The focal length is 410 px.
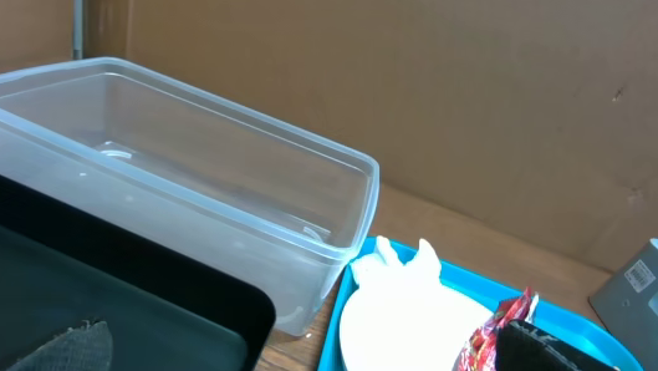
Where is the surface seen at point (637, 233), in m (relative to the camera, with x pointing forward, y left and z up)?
(0.582, -0.429, -0.067)

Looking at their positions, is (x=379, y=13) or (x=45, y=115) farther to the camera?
(x=379, y=13)

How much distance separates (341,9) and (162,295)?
0.433m

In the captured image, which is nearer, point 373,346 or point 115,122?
point 373,346

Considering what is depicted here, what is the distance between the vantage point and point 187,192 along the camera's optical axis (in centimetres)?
26.3

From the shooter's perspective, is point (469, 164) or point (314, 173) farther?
point (469, 164)

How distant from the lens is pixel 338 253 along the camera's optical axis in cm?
26.0

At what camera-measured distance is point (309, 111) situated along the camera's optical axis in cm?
61.7

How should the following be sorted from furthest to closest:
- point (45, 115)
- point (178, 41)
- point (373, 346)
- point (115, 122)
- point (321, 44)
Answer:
point (178, 41), point (321, 44), point (115, 122), point (45, 115), point (373, 346)

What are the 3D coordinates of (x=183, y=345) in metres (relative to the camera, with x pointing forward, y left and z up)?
(0.268, 0.100, -0.109)

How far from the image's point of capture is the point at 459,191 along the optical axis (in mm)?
609

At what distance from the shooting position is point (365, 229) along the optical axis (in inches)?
11.65

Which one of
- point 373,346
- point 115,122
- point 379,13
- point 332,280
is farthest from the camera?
point 379,13

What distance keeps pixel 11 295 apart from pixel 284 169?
25.9 cm

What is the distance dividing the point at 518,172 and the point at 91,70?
0.545 m

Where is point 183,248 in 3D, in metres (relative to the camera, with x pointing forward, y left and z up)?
(0.283, 0.104, -0.045)

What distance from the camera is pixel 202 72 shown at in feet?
2.102

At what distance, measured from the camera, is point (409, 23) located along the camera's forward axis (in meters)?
0.535

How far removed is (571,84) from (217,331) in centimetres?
50.6

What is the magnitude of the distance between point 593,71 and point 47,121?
1.997ft

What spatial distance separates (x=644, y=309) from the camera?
448 millimetres

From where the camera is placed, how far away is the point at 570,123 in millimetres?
540

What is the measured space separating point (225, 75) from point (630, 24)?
52.9cm
